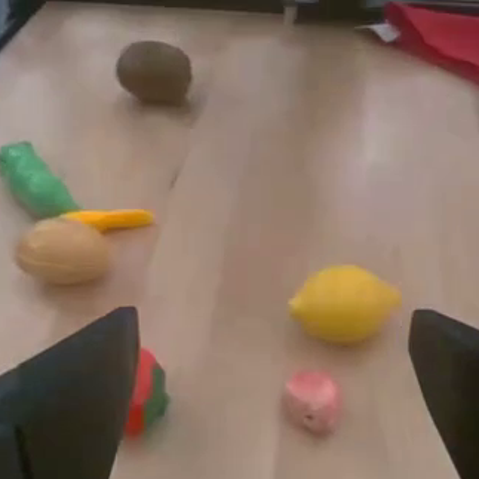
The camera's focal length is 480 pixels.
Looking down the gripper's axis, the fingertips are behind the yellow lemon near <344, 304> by 13.5 centimetres.
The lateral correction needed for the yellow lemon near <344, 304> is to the right.
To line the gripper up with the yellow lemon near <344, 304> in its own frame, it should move 5.3 centimetres to the right and 5.7 centimetres down.
